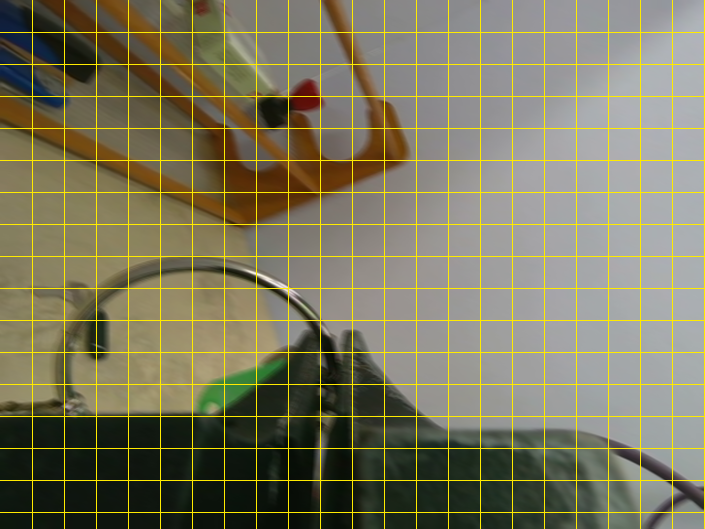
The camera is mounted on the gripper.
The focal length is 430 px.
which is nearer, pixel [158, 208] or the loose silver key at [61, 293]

The loose silver key at [61, 293].

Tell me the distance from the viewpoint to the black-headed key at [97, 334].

368mm.

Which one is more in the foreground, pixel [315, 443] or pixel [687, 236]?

Pixel [315, 443].

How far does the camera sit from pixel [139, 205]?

491mm.

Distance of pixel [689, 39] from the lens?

669mm.

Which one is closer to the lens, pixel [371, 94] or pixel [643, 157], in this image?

Pixel [371, 94].

